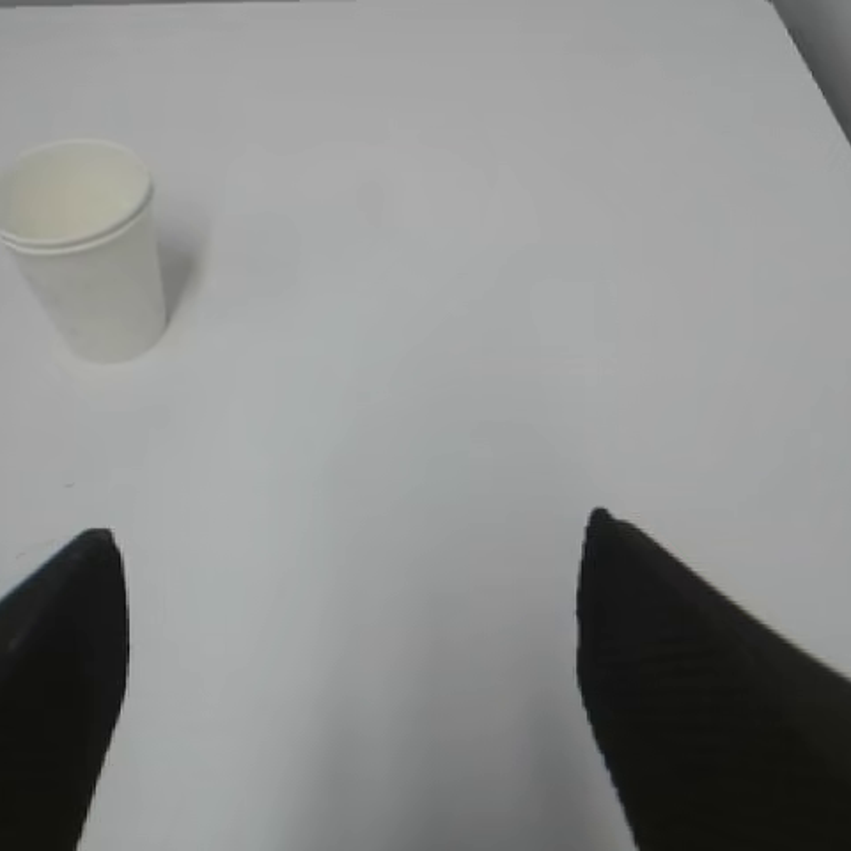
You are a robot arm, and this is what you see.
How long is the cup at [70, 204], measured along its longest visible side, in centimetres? My estimate is 10.5 cm.
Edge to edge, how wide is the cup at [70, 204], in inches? 2.5 in, roughly.
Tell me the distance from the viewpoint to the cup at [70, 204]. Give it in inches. It's 16.3 in away.
